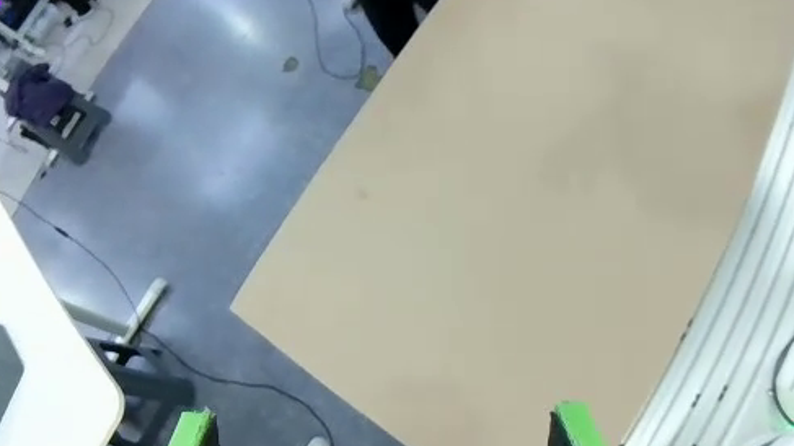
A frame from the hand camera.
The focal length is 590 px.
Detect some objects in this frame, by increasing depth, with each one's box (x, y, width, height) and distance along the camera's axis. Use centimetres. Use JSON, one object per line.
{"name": "dark purple jacket", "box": [3, 63, 72, 64], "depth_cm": 257.3}
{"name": "black chair", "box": [21, 94, 90, 70], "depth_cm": 286.4}

